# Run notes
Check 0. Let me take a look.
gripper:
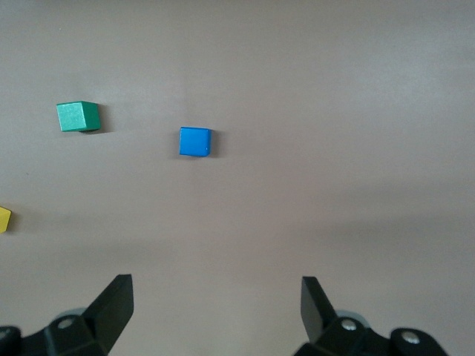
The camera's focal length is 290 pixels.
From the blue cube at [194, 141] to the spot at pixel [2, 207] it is 444 millimeters.
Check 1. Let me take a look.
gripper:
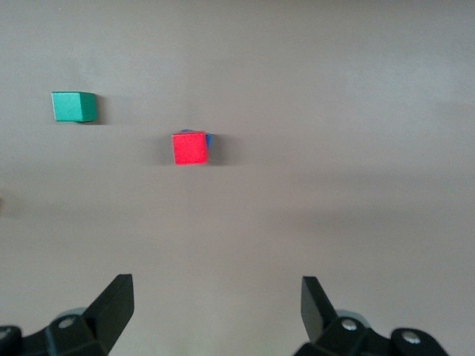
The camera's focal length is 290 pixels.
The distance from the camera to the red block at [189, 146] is 461 millimeters.
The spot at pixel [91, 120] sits 519 millimeters from the camera.
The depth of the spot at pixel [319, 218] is 587 millimeters.
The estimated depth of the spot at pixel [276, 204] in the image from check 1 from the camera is 580 millimeters.
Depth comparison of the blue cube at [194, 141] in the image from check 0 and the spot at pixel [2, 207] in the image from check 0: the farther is the spot at pixel [2, 207] in the image from check 0.
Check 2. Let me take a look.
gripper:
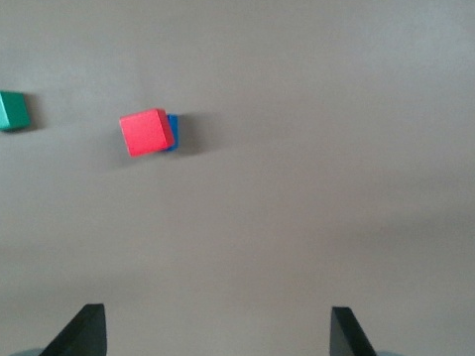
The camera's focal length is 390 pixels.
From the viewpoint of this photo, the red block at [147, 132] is 446 millimeters away.
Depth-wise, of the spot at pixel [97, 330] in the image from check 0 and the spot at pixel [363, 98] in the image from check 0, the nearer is the spot at pixel [97, 330] in the image from check 0.
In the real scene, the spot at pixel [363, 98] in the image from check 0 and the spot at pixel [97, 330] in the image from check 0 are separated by 546 millimeters, point to point.
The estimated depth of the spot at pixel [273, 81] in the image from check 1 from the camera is 529 millimeters.
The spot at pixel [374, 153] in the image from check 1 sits 559 millimeters from the camera.
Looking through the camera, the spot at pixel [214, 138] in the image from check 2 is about 565 millimeters away.
